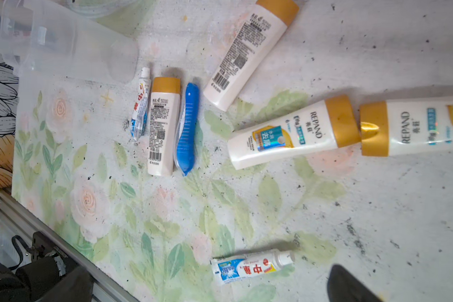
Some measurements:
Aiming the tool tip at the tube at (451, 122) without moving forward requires 17.1 cm to the right and 2.3 cm up.
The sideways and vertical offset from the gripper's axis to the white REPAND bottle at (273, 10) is 6.2 cm to the right and 8.8 cm up.
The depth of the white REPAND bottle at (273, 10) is 23.0 cm.
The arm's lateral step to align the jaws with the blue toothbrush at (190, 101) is 2.2 cm to the left.
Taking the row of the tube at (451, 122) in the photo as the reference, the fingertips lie below it.
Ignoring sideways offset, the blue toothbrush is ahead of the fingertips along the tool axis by 22.0 cm.
